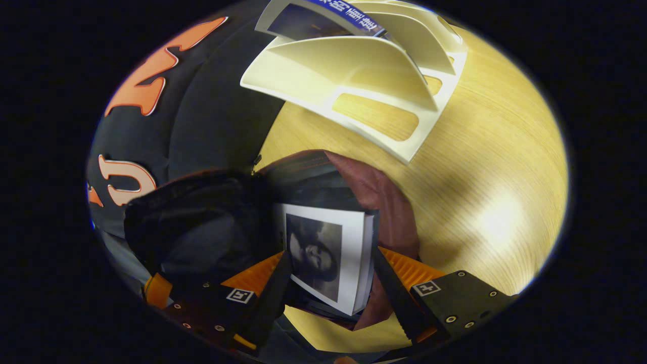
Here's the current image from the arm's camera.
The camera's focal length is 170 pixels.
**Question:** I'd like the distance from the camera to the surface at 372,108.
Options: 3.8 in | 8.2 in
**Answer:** 8.2 in

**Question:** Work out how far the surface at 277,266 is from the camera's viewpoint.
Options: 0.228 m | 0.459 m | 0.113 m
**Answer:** 0.113 m

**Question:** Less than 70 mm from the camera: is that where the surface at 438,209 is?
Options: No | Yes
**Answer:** No

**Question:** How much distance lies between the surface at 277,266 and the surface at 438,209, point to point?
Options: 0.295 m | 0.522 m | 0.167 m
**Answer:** 0.167 m

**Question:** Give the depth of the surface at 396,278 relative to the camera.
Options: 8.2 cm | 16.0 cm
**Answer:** 8.2 cm

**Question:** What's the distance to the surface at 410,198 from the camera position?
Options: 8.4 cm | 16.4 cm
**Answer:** 16.4 cm

